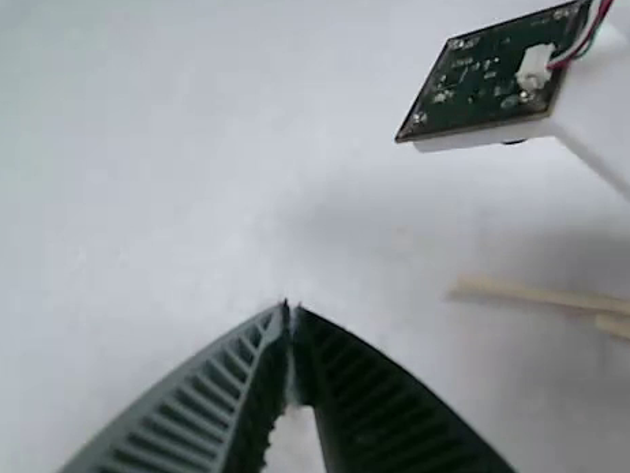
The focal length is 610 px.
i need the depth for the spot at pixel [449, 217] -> 254 mm
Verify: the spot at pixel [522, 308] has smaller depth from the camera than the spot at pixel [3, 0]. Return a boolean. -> True
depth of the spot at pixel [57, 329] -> 267 mm
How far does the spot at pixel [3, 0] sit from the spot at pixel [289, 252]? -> 376 mm
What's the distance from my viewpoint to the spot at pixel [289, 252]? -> 262 mm
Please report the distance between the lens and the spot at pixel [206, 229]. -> 281 mm
